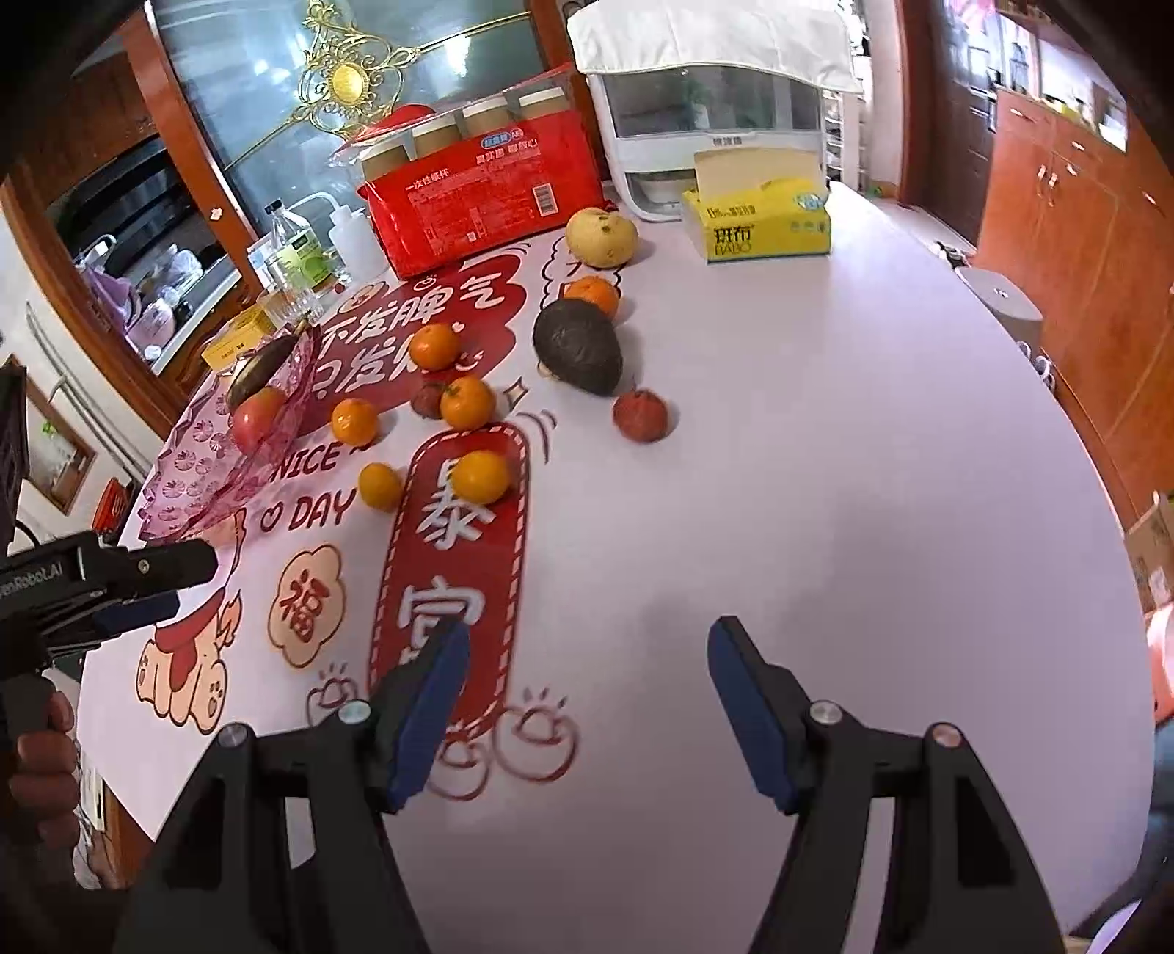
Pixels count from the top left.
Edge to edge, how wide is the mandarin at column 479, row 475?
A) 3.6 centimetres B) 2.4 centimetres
A) 3.6 centimetres
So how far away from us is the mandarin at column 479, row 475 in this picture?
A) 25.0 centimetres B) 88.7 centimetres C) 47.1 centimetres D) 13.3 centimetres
A) 25.0 centimetres
